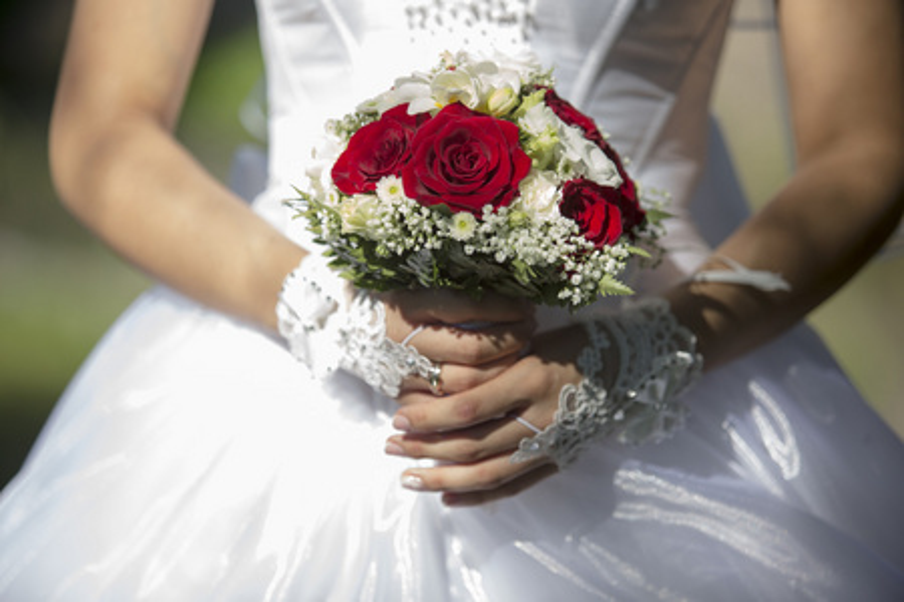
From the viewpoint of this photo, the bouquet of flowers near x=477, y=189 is 30.2 in away.
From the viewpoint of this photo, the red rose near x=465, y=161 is 30.2 in away.
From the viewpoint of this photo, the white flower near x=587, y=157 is 31.5 in away.
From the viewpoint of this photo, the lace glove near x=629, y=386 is 34.8 in away.
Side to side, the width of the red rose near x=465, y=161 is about 2.7 in.
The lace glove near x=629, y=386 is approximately 3.4 in in width.
